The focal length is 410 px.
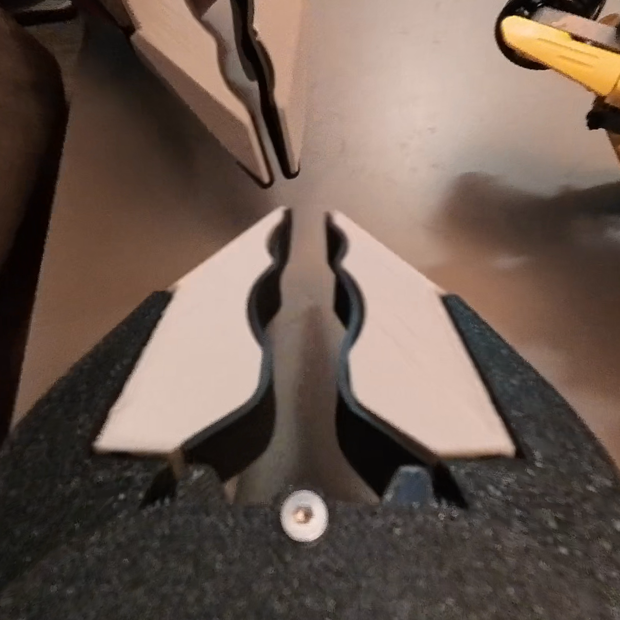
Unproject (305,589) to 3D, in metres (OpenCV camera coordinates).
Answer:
(0.000, 0.030, 0.051)

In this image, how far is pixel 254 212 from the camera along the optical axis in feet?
0.615

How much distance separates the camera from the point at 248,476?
0.523 ft

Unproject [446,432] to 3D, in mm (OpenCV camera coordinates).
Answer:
(22, 19, 69)

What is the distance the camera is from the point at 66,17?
227mm

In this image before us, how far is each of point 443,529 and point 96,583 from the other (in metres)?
0.041

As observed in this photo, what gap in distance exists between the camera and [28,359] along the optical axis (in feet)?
0.577

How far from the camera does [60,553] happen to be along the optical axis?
54 millimetres

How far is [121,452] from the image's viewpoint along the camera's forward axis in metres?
0.067

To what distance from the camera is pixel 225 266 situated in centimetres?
10.4

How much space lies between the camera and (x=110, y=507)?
6.1 cm

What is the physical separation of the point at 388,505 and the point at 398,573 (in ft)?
0.033

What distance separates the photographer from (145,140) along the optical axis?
0.202 metres

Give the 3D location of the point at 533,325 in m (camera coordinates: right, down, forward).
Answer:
(0.090, 0.004, 0.167)
